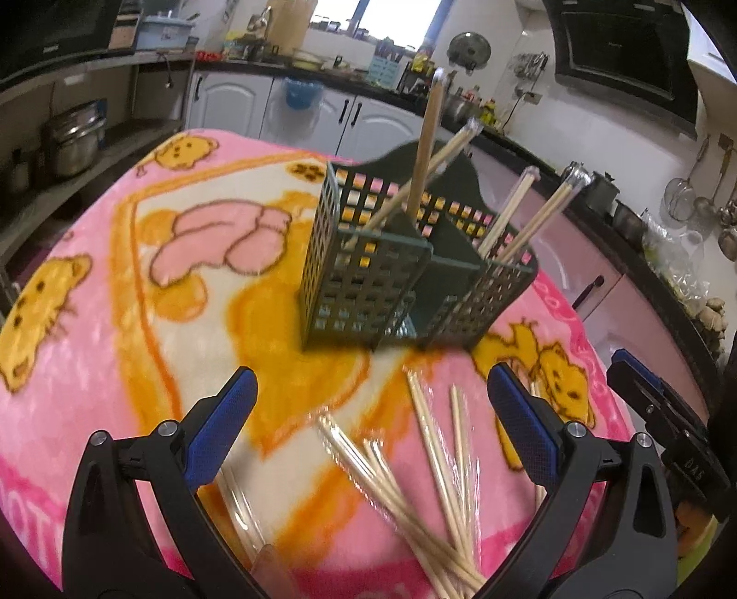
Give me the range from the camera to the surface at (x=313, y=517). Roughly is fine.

12 cm

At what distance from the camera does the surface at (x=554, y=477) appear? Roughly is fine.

5 cm

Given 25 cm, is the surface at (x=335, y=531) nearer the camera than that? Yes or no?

yes

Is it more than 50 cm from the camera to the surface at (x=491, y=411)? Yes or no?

no

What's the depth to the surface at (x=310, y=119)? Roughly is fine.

117 cm

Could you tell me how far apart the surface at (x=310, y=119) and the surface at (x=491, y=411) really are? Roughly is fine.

139 cm

